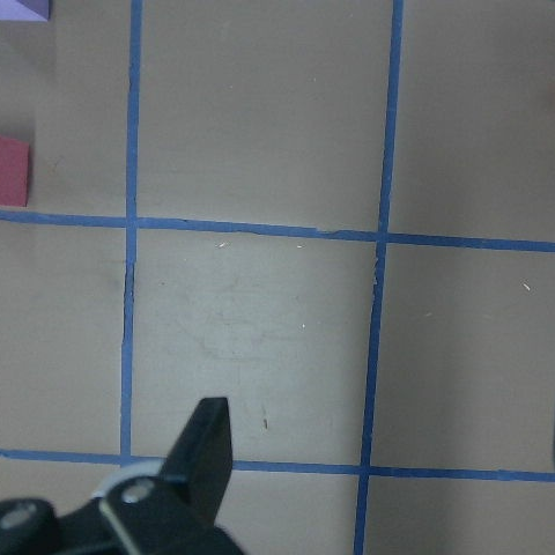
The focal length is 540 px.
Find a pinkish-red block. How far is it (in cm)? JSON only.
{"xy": [0, 156], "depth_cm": 48.1}
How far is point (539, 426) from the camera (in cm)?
55.5
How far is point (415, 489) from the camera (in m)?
0.56
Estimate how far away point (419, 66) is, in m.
0.51
